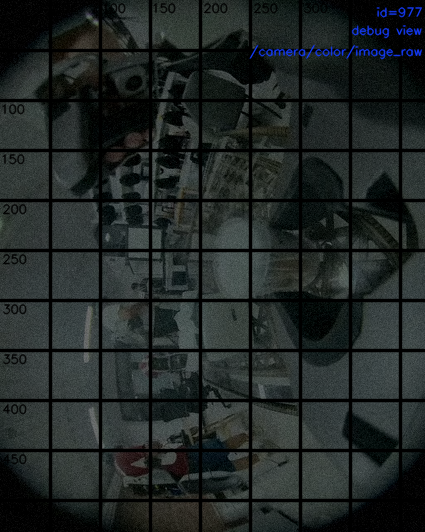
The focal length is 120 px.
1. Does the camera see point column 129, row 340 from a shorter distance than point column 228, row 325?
no
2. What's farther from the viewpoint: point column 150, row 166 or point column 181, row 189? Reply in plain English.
Seen from the camera, of point column 150, row 166 and point column 181, row 189 the further one is point column 150, row 166.
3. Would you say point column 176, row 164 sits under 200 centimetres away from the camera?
yes
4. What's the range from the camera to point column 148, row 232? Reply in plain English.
From the viewpoint of this photo, point column 148, row 232 is 132.4 centimetres away.
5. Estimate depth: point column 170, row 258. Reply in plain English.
Looking through the camera, point column 170, row 258 is about 145.4 centimetres away.
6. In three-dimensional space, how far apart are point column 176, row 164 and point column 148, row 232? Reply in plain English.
Point column 176, row 164 and point column 148, row 232 are 84.5 centimetres apart.
